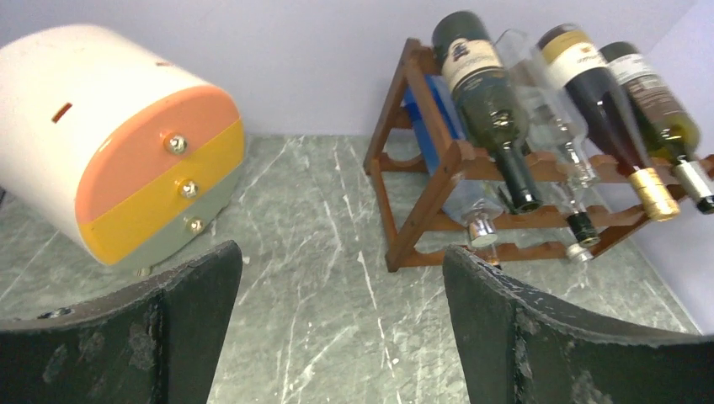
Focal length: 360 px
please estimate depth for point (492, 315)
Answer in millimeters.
94 millimeters
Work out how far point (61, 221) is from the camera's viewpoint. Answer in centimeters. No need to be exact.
35 centimeters
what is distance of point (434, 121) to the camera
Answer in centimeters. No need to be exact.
44 centimeters
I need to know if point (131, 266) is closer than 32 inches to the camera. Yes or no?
yes
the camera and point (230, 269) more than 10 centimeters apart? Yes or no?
yes
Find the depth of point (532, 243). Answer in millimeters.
681 millimeters
